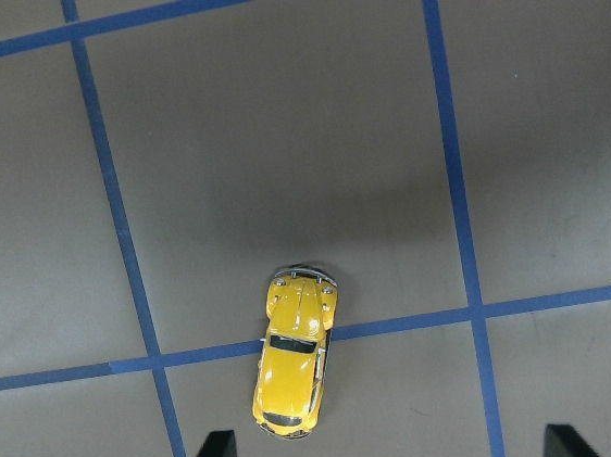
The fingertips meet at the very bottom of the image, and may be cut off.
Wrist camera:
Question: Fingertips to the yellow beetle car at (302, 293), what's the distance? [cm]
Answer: 18.7 centimeters

